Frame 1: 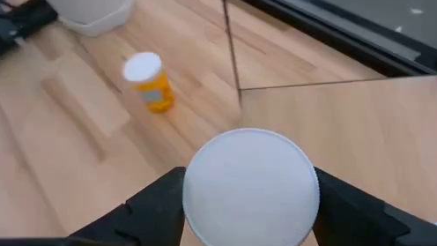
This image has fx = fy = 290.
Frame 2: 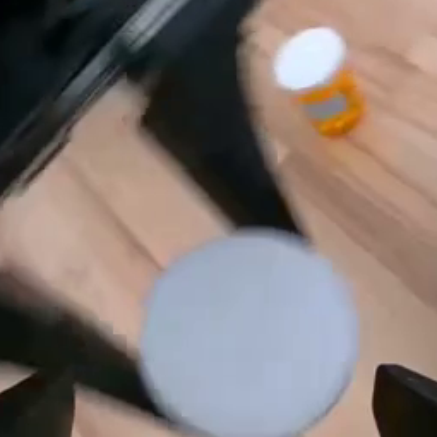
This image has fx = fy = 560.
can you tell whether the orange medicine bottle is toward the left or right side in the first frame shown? left
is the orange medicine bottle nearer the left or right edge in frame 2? right
